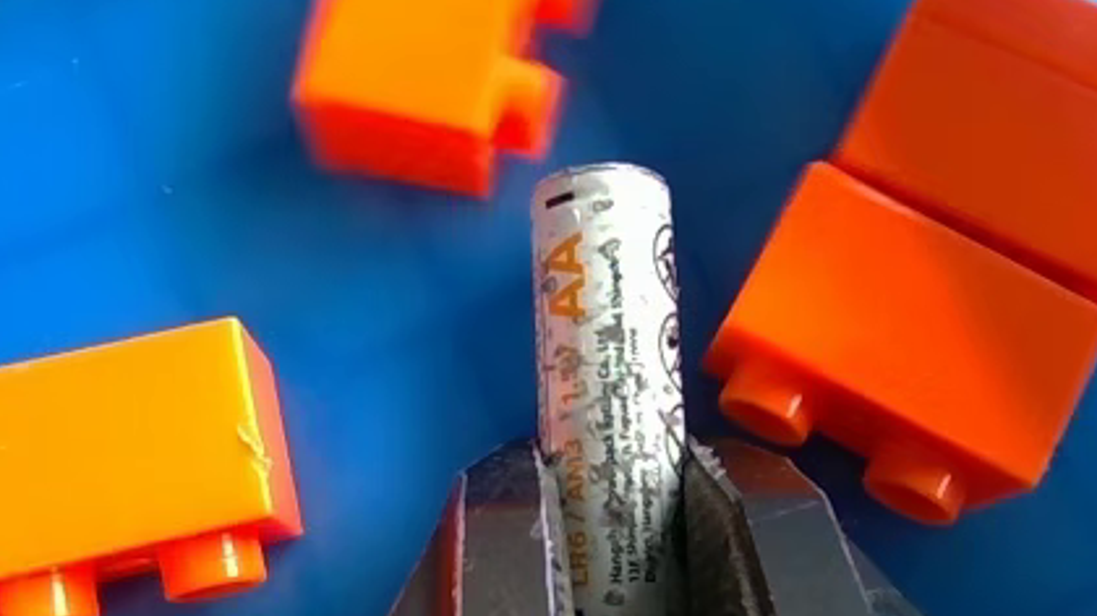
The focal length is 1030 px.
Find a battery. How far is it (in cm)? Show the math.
Position in the image: (609, 324)
Opposite edges: (538, 429), (682, 421)
Apparent span = sqrt((682 - 538)^2 + (429 - 421)^2) = 144 px
True span: about 1.3 cm
Depth = focal length * true span / apparent span = 1030 * 1.3 / 144 = 9.3 cm
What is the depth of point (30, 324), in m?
0.114
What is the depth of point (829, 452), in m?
0.109
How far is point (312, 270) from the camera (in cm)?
11.4
